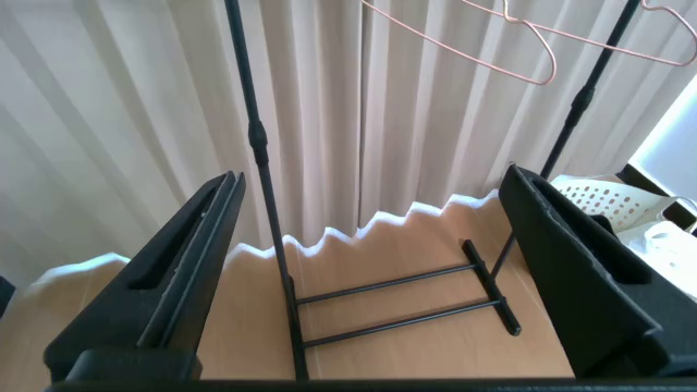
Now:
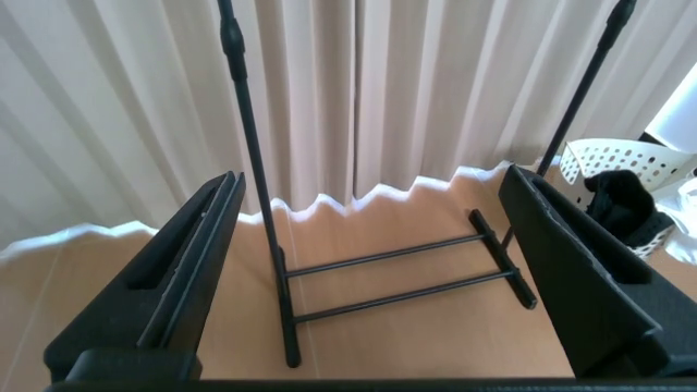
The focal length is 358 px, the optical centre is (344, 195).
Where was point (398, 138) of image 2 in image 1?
[397, 177]
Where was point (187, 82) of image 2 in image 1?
[209, 137]
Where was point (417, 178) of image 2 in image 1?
[413, 203]
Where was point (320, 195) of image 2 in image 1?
[327, 228]
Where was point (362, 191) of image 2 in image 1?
[364, 221]
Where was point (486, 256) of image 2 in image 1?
[477, 285]
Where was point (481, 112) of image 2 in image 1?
[474, 151]
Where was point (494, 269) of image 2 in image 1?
[484, 297]
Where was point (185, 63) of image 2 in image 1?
[208, 123]
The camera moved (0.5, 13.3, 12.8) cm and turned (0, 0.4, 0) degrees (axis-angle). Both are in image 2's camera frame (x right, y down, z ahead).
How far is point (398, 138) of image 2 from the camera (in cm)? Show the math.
Match in image 1: (397, 177)
Lens distortion: small
Corrected for the turn = (397, 177) rotated by (0, -0.4, 0) degrees = (394, 177)
Disparity in y = 177 − 138 = 39 px
Pixels from centre = 177 − 195 = -18 px
Depth = (focal length × move down − pixels from centre × move ahead) ÷ disparity = (358 × 13.3 − (-18) × 12.8) ÷ 39 = (4761.4 − (-230.4)) ÷ 39 = 4991.8 ÷ 39 = 128.0 cm
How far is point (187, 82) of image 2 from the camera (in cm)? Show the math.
Match in image 1: (209, 137)
Lens distortion: small
Corrected for the turn = (209, 137) rotated by (0, -0.4, 0) degrees = (206, 137)
Disparity in y = 137 − 82 = 55 px
Pixels from centre = 137 − 195 = -58 px
Depth = (focal length × move down − pixels from centre × move ahead) ÷ disparity = (358 × 13.3 − (-58) × 12.8) ÷ 55 = (4761.4 − (-742.4)) ÷ 55 = 5503.8 ÷ 55 = 100.1 cm
